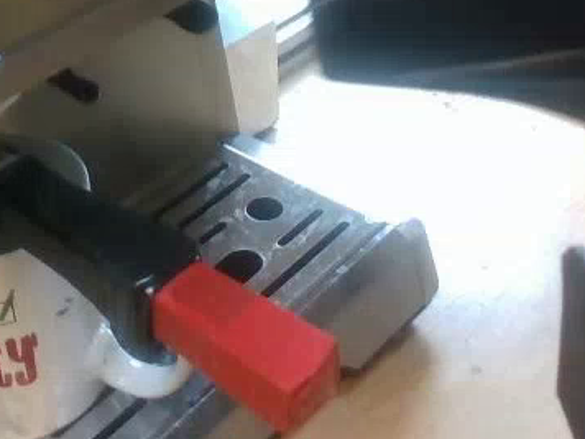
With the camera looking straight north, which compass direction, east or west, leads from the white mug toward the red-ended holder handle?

east

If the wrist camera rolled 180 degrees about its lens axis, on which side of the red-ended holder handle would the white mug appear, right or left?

right

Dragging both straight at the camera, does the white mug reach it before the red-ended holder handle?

no

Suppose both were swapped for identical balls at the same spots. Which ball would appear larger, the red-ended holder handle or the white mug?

the red-ended holder handle

